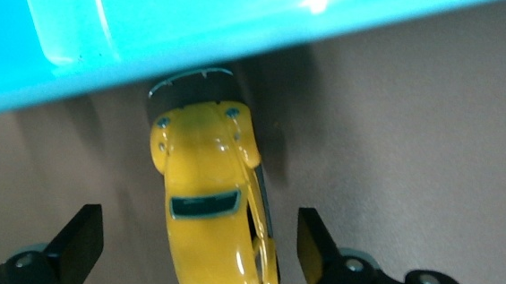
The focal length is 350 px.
Q: Based on the wrist camera image, which vertical direction must the end effector shift to point directly at the car seen at (211, 218)?
up
